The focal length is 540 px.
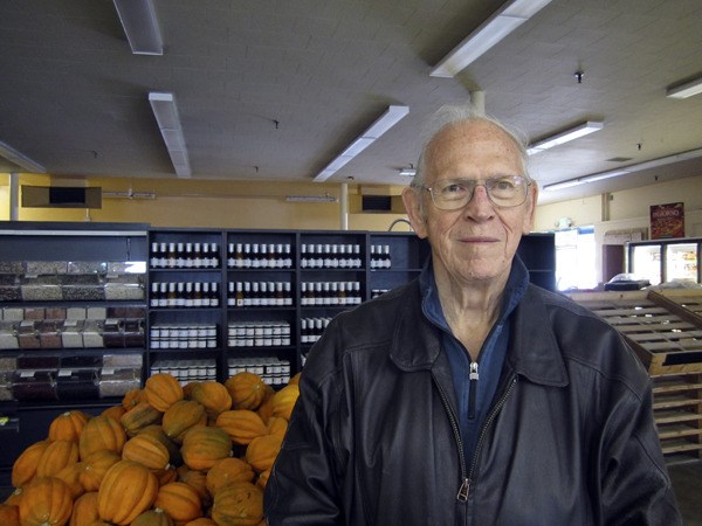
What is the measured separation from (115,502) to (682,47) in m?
6.39

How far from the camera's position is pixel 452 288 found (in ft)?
4.58

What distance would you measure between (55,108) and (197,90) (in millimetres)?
2248

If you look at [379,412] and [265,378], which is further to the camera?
[265,378]

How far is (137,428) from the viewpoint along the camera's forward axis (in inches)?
90.1

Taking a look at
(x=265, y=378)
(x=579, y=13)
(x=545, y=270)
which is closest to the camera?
(x=579, y=13)

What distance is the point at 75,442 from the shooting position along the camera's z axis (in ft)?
7.50

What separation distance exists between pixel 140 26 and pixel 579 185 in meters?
12.0

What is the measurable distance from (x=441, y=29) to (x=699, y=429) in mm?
3957

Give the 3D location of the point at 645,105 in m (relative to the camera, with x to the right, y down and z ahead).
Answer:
(4.09, -2.19, 7.54)

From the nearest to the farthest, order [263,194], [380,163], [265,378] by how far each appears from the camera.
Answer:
[265,378] → [380,163] → [263,194]

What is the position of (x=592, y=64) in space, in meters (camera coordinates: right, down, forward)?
(2.68, -2.20, 6.03)

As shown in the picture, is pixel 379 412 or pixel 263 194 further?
pixel 263 194

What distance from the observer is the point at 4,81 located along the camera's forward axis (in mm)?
6508

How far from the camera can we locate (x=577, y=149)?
401 inches

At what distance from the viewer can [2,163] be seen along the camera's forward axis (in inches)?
443

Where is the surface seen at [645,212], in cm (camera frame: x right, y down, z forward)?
(752, -130, 1388)

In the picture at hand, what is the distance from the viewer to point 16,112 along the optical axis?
7730mm

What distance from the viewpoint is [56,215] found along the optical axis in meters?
13.6

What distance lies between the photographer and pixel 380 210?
9.55m

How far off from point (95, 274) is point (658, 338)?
4.43 meters

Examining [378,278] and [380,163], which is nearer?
[378,278]

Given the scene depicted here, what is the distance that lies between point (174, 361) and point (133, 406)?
318 cm
